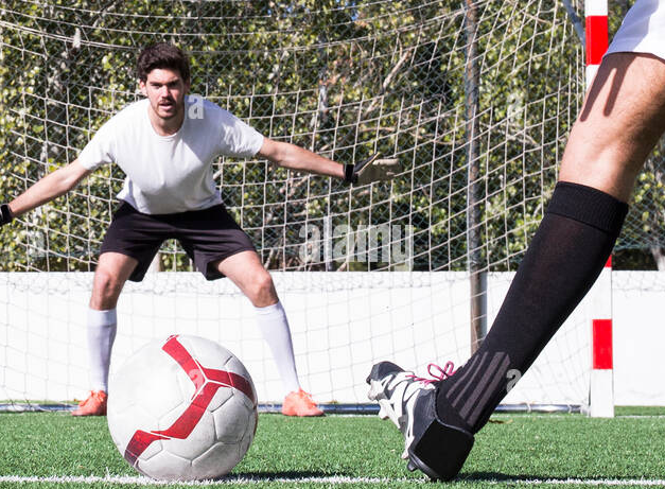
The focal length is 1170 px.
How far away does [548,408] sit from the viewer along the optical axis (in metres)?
7.83

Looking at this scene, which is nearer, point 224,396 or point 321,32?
point 224,396

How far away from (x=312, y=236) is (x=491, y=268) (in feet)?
5.76

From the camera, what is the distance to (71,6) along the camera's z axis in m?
9.08

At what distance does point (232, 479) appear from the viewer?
10.2ft

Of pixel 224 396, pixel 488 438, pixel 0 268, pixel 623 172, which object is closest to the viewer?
pixel 623 172

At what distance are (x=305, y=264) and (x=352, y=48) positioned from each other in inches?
75.4

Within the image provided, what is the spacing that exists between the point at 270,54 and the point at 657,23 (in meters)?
7.20

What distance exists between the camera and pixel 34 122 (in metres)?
9.39

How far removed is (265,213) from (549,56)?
2.82m

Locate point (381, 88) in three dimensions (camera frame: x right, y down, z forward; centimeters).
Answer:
(40, -127, 962)

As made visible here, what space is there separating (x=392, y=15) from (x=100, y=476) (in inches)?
274

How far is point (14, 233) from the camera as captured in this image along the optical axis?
394 inches

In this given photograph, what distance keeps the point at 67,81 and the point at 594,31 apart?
511 cm

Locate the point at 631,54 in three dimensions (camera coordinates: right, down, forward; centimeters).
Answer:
(68, -43, 268)

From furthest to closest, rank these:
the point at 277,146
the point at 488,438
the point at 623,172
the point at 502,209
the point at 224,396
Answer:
the point at 502,209 → the point at 277,146 → the point at 488,438 → the point at 224,396 → the point at 623,172

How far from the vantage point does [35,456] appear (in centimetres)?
374

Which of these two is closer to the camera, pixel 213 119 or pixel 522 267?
pixel 522 267

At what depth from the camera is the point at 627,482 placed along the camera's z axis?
3114 millimetres

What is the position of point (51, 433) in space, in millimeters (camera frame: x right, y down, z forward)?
(-1168, 785, 4847)

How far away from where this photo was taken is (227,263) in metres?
6.33

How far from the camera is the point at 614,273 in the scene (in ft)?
33.1

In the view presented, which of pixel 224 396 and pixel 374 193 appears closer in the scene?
pixel 224 396
